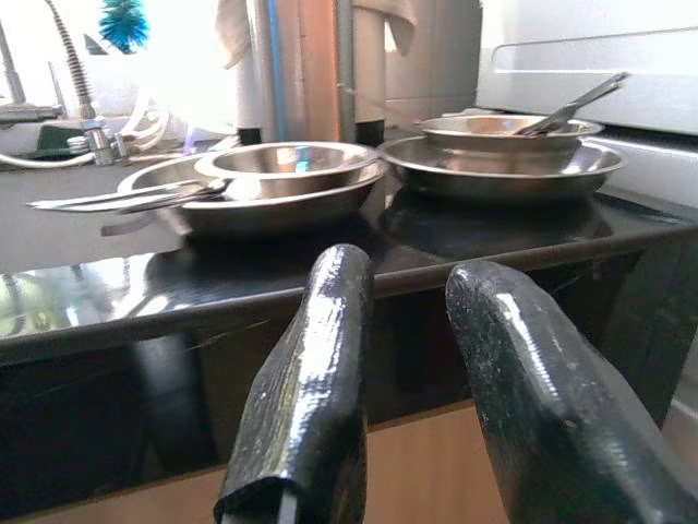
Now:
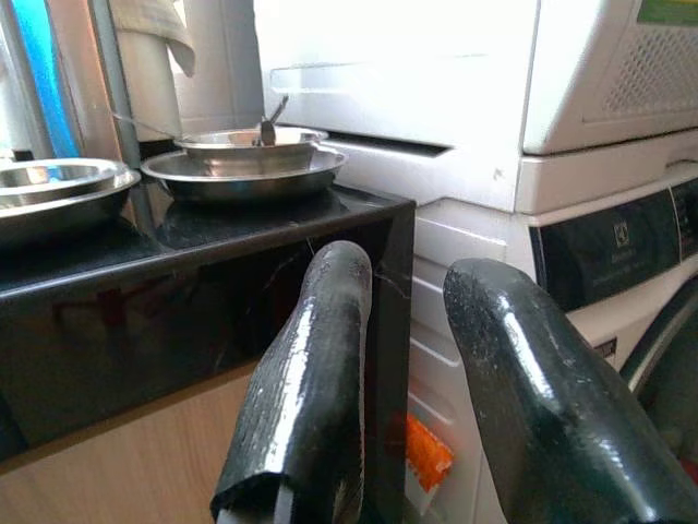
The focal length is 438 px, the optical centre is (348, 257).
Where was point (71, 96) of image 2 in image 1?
[300, 75]
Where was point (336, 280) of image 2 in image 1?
moved
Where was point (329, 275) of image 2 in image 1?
moved
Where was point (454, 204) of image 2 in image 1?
out of view
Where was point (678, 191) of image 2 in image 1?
out of view
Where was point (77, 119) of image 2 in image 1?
[302, 98]
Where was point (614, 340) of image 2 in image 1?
out of view
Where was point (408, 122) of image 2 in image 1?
out of view
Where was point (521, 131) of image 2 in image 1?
out of view
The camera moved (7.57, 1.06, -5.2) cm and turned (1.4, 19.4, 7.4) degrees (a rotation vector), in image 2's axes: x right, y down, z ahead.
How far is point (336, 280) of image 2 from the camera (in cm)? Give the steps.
In image 1: it moved, so can't triangulate
Depth by eye ≈ 8.3 cm
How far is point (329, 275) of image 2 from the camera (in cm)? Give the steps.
In image 1: it moved, so can't triangulate
Depth by eye ≈ 8.4 cm
